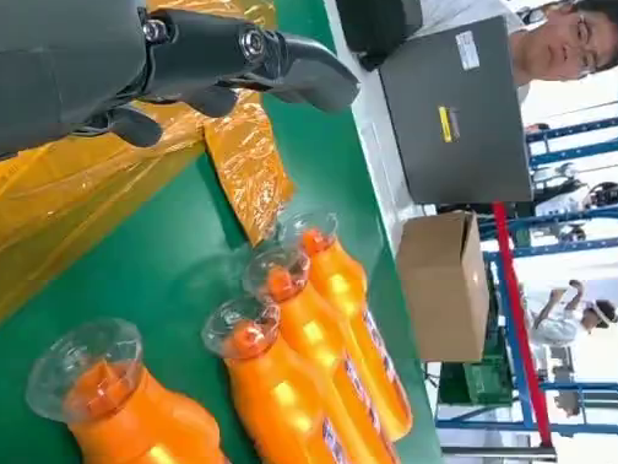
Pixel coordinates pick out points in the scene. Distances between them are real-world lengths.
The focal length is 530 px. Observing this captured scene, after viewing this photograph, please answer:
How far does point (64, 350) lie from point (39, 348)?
16 mm

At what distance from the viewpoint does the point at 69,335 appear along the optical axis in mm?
256

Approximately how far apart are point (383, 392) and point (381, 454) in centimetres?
7.2

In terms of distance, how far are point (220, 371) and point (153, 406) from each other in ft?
0.48

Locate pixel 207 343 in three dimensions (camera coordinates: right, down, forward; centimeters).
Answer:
(-7.2, 7.9, 36.6)

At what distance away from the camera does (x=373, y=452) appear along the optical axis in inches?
19.33

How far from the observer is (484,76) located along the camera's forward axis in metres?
0.95

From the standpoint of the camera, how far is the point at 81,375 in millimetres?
235

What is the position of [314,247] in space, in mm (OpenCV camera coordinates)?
(4, 15, 505)

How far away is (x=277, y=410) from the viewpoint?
1.215 feet

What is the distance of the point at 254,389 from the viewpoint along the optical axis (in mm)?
369

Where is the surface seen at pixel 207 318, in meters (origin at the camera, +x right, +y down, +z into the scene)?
(-0.075, 0.064, 0.378)

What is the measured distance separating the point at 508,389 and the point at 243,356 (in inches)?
110.68

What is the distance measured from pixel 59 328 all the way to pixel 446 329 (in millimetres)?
778

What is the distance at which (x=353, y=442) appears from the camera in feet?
1.53

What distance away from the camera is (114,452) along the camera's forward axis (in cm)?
23.7

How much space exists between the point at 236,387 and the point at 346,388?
0.12 meters

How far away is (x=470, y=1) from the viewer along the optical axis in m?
1.30
